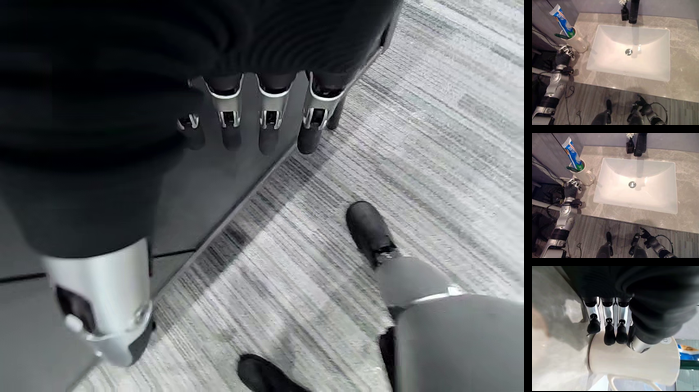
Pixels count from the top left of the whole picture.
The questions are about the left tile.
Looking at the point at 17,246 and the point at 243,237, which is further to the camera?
the point at 243,237

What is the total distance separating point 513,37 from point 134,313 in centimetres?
82.6

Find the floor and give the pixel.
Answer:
(460, 164)

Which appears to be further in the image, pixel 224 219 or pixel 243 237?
pixel 243 237

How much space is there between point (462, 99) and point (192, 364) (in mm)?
828

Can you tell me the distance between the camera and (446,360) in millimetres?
161

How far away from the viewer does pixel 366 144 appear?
0.57 metres

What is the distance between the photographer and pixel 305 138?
0.15 meters

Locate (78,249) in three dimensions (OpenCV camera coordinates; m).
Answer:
(-0.044, 0.011, 0.067)

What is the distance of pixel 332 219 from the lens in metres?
0.57

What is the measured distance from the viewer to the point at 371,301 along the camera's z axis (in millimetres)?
528

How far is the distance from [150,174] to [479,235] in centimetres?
64.0

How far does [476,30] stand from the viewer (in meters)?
0.54

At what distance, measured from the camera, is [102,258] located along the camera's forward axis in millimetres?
71

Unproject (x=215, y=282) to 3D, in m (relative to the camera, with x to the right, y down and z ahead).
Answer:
(-0.081, 0.178, 0.619)

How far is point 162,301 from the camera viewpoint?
651mm

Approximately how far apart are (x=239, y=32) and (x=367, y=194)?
556 mm
